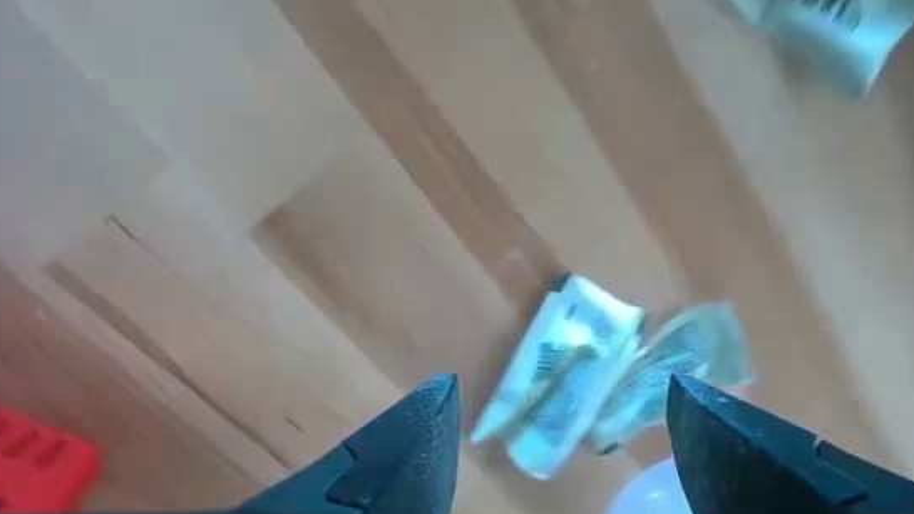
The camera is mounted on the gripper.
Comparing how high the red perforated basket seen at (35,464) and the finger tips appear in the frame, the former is lower.
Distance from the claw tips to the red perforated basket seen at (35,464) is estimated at 14.2 cm.
